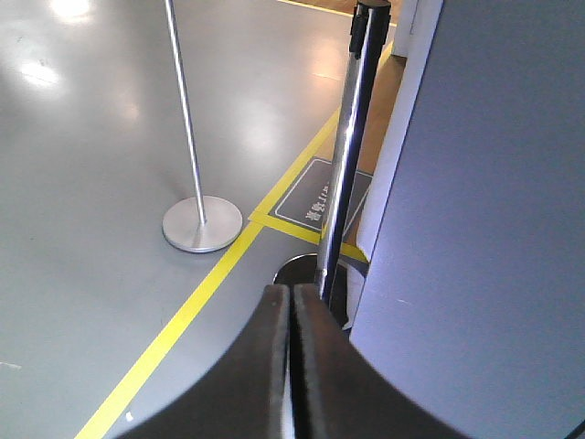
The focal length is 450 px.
Seen from the camera, the spot at (131, 155) lies at a depth of 2.07 m.
Weighing the spot at (242, 58) against the spot at (91, 280) for camera distance, the nearer is the spot at (91, 280).
The camera is separated from the spot at (79, 232) by 1.67 m.
In this image, the depth of the spot at (261, 60) is roughly 2.96 m.
Measured in 3D, the distance from the spot at (79, 232) to the spot at (242, 58) is 1.75 m.
